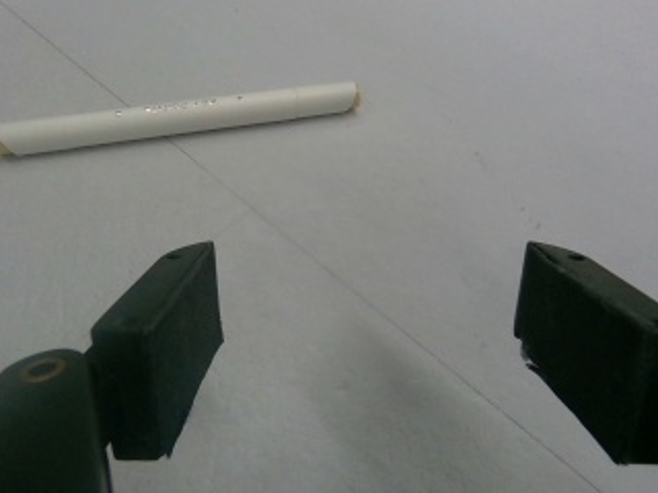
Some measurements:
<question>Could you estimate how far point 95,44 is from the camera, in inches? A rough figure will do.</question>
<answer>9 inches</answer>
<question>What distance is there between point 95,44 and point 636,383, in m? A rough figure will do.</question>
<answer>0.25 metres</answer>
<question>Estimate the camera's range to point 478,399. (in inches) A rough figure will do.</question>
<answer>5 inches</answer>
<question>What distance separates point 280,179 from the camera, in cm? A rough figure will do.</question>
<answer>18 centimetres</answer>
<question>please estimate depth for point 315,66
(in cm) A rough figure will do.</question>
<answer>22 centimetres</answer>
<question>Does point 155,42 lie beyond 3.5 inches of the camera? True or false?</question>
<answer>true</answer>
